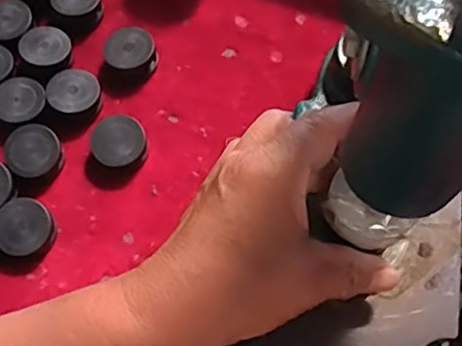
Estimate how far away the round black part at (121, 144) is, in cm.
35.7
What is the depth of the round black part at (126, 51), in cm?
38.3
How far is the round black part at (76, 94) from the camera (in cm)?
37.0
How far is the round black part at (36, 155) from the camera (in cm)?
35.6
